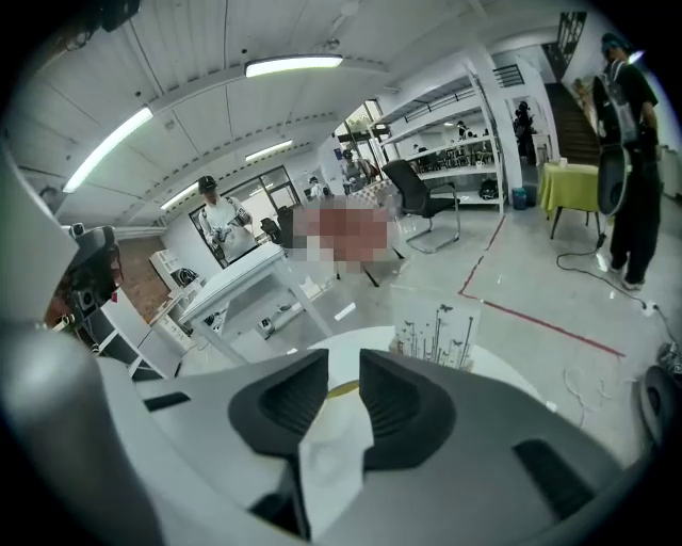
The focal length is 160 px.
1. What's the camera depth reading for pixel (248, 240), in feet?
Pixel (248, 240) sits about 4.7 feet away.
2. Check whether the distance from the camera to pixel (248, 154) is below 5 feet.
no
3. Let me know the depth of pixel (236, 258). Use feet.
4.5 feet.
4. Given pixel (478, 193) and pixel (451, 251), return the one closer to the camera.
Pixel (451, 251), by the look of it.
